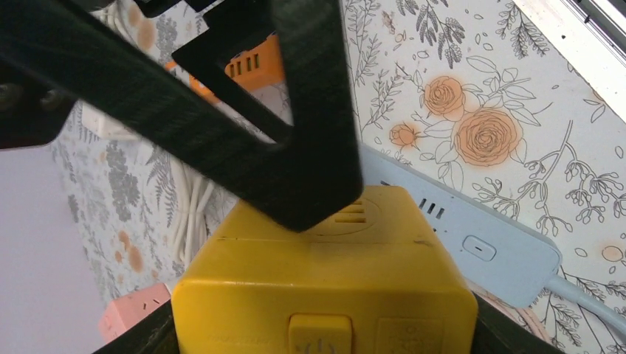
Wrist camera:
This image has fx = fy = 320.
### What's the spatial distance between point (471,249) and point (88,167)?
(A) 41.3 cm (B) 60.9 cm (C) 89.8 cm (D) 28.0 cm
B

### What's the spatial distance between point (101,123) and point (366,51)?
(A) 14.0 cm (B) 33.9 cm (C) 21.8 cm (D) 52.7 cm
B

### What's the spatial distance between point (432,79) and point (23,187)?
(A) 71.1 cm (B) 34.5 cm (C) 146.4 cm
A

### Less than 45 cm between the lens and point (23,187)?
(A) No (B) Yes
A

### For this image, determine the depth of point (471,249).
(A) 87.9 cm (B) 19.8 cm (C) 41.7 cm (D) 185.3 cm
B

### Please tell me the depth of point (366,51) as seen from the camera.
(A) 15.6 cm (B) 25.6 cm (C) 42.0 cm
B

